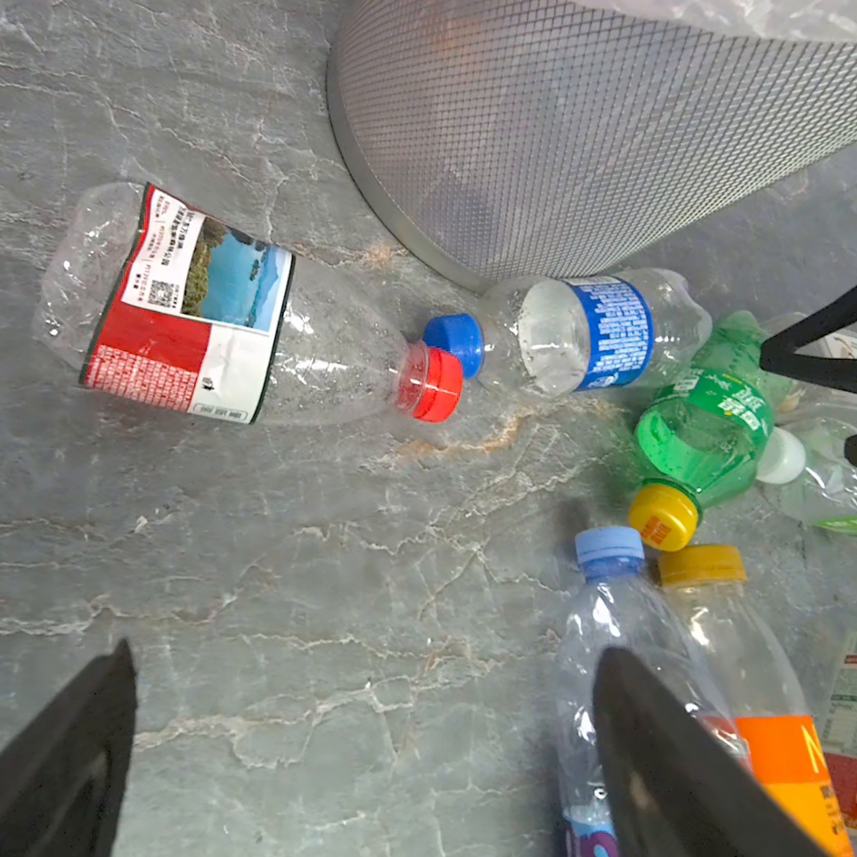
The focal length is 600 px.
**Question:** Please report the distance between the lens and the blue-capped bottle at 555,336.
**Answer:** 0.299 metres

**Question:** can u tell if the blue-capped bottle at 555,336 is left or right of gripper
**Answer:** right

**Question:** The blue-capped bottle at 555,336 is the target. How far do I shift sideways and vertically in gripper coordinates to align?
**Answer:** 0.106 metres to the right; 0.042 metres down

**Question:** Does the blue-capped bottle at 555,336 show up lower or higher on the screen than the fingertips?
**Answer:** higher

